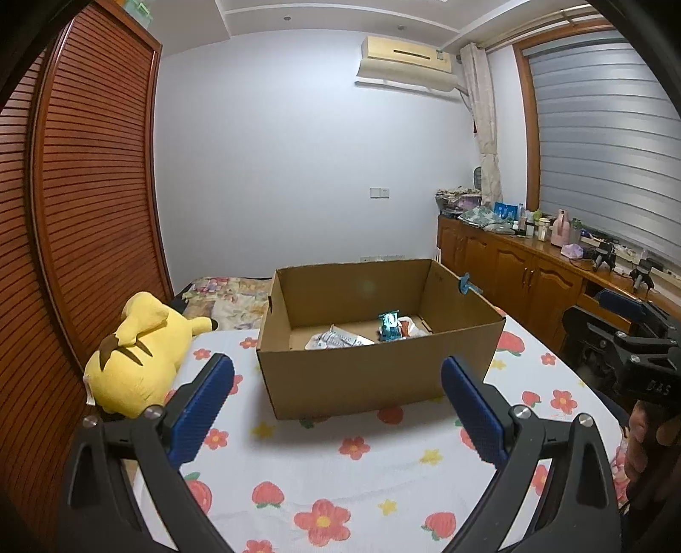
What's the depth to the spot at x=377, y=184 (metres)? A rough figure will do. 2.04 m.
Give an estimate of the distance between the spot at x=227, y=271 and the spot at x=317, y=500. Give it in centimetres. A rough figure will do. 215 cm.
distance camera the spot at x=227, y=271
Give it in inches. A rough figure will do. 83 in.
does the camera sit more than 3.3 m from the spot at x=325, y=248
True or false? False.
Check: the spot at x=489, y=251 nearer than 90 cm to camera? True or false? False.
